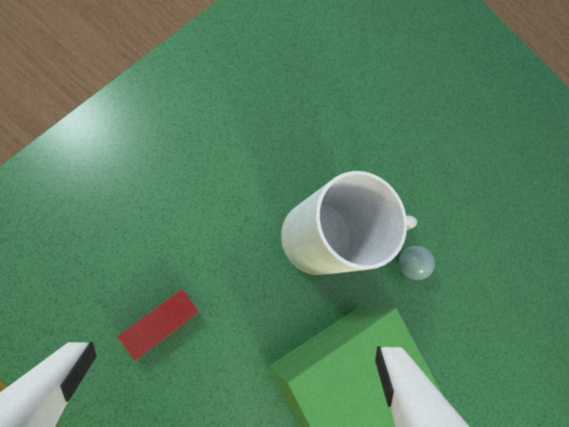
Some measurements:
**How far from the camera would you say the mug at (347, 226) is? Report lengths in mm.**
428

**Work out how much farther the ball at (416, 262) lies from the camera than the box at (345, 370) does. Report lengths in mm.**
84

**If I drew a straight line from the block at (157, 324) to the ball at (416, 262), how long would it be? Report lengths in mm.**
281

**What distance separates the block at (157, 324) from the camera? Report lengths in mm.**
337

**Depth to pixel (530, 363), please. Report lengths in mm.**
462

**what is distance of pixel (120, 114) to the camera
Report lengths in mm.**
387

